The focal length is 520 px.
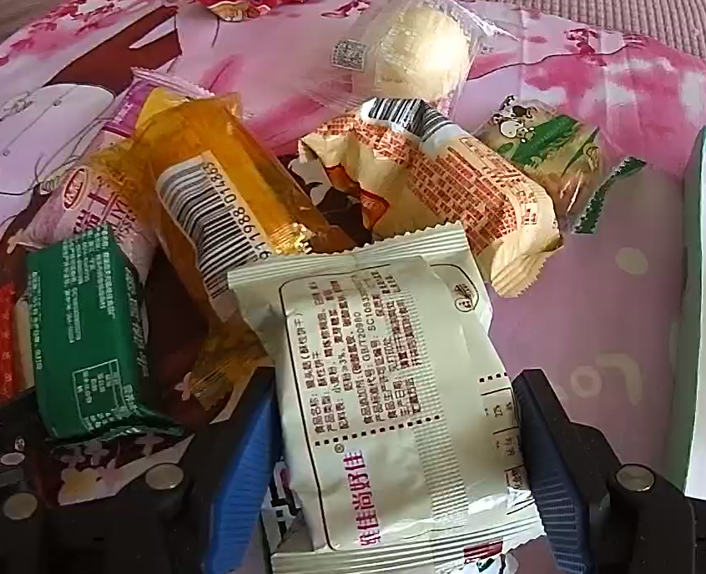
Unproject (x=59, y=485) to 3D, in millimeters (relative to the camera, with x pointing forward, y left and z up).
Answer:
(148, 102, -70)

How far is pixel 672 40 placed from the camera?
27.9cm

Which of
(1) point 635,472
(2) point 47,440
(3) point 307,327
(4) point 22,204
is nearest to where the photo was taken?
(1) point 635,472

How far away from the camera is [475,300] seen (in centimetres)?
12.2

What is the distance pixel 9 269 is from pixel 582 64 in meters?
0.321

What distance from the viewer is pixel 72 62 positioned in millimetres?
290

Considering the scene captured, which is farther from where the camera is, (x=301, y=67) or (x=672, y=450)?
(x=301, y=67)

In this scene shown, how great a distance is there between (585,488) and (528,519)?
0.036m

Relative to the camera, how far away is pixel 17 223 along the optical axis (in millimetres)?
220

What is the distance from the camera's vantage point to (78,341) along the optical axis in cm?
14.9

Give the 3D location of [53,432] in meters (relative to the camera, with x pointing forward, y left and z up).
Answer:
(0.141, 0.097, -0.048)

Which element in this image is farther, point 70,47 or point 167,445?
point 70,47

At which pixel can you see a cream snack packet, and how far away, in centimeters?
[401,390], 10.7 centimeters

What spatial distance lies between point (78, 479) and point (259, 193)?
0.380 feet

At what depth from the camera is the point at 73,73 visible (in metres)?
0.279

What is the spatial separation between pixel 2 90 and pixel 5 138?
79 mm

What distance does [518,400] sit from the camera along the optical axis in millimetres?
105

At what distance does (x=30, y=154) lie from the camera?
0.773 ft
